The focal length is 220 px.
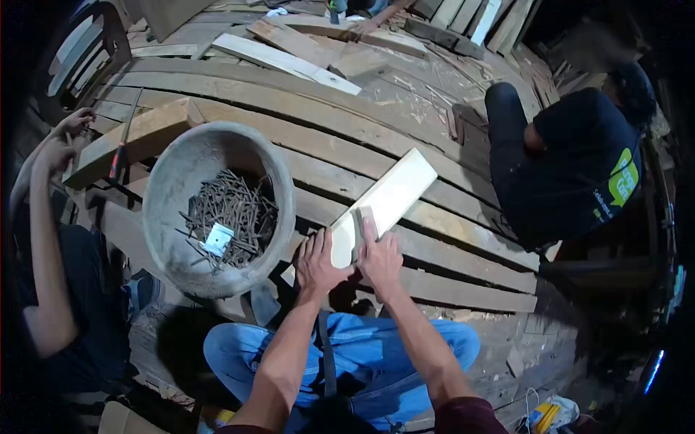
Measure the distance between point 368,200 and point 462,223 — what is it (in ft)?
1.05

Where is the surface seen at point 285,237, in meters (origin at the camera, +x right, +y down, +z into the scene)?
(-0.099, 0.033, 0.316)

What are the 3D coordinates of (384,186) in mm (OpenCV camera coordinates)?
(80, -73, 552)

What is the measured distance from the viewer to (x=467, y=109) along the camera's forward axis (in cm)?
84.4

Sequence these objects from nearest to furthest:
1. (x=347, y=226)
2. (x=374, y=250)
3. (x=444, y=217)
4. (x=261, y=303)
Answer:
(x=261, y=303)
(x=374, y=250)
(x=347, y=226)
(x=444, y=217)

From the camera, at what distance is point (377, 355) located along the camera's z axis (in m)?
0.41

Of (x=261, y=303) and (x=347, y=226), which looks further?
(x=347, y=226)

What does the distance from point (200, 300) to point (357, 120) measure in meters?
0.70

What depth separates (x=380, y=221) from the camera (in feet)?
1.75

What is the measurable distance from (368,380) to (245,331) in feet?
1.07

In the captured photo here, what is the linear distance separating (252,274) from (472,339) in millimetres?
443

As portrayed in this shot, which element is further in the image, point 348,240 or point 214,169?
point 348,240

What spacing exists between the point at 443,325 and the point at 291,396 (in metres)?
0.34

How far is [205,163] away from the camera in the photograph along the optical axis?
1.213 ft

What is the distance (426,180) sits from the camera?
22.78 inches

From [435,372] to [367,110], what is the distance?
0.72 metres

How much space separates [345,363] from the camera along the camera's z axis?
418 millimetres

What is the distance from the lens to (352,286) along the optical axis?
2.087ft

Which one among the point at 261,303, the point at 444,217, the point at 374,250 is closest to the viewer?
the point at 261,303

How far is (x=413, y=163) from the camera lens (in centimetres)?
58.4

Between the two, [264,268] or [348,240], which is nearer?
[264,268]

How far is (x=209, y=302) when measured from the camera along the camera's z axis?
0.53m

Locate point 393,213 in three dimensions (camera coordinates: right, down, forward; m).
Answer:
(0.101, -0.003, 0.544)
